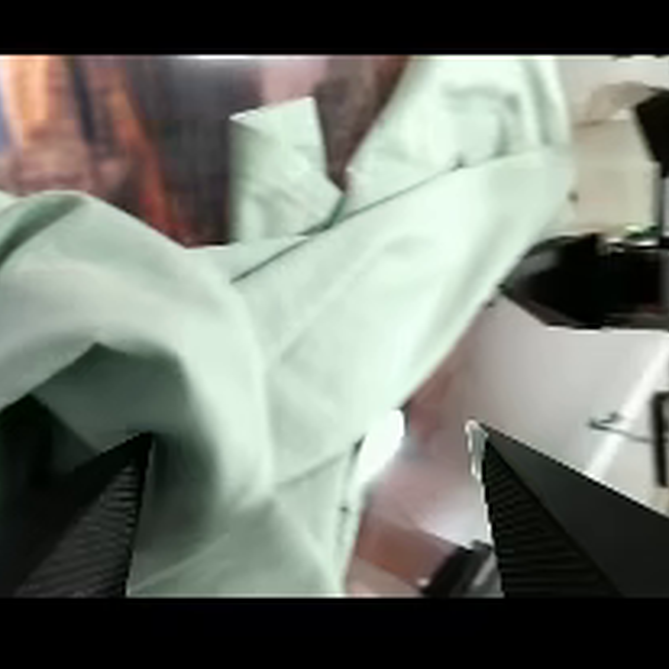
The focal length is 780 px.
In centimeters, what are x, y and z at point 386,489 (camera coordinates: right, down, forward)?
(3.0, 8.9, 44.5)

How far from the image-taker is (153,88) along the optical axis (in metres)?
0.263

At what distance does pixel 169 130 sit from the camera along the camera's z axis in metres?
0.271

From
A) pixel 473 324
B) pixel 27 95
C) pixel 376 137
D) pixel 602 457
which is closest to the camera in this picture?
pixel 27 95

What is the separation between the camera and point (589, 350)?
79.0 centimetres

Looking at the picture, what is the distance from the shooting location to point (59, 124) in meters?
0.232

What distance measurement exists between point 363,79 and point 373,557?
0.258 metres

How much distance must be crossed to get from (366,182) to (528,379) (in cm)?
32.2

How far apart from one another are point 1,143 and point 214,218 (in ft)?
0.309

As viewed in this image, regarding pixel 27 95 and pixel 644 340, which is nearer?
pixel 27 95

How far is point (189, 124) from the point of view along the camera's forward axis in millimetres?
279

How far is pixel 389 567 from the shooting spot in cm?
46.1

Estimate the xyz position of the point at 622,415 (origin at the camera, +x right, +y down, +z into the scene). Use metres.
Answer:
(0.331, 0.093, 0.906)

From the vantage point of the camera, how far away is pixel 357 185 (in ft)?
1.226

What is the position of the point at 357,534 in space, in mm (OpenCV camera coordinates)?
(12, 108, 419)

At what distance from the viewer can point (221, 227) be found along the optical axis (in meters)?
0.300

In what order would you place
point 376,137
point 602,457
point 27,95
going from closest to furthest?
point 27,95 < point 376,137 < point 602,457

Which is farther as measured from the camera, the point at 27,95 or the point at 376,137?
the point at 376,137

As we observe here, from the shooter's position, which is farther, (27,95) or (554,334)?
(554,334)

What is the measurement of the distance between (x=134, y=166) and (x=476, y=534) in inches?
16.47

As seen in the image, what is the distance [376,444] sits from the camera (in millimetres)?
428

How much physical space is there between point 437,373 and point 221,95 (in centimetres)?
25.5

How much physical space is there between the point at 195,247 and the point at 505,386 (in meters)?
0.369
